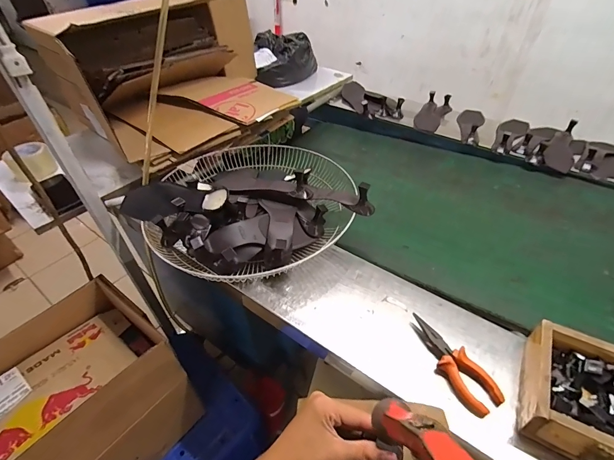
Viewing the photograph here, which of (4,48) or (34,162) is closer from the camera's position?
(4,48)

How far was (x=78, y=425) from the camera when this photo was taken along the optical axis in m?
0.593

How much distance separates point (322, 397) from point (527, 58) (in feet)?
5.994

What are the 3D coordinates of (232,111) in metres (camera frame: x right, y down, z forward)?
(-0.202, -0.319, 0.885)

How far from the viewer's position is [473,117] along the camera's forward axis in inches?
43.01

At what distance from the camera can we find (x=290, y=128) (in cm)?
107.4

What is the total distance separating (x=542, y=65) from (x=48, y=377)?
2.119m

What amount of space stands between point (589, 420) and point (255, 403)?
824mm

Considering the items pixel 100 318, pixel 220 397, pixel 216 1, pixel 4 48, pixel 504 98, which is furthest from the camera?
pixel 504 98

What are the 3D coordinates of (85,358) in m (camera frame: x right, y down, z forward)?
(-0.506, 0.293, 0.751)

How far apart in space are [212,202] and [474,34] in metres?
1.681

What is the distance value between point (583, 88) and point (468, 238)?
133.0 cm

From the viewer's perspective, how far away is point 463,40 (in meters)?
1.655

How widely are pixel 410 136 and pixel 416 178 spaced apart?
9.28 inches

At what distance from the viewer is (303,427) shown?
353 mm

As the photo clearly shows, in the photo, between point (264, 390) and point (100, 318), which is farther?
point (264, 390)

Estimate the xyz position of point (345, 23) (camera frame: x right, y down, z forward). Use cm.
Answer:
(22.9, -122.3, 194.9)

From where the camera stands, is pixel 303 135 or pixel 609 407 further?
pixel 303 135

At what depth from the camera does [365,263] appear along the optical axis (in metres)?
0.653

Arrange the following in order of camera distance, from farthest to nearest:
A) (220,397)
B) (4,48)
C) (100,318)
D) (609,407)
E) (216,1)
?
(216,1) > (220,397) > (100,318) > (4,48) > (609,407)

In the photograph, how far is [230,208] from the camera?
615 mm

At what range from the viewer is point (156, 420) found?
739 mm

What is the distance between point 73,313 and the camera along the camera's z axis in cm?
78.6
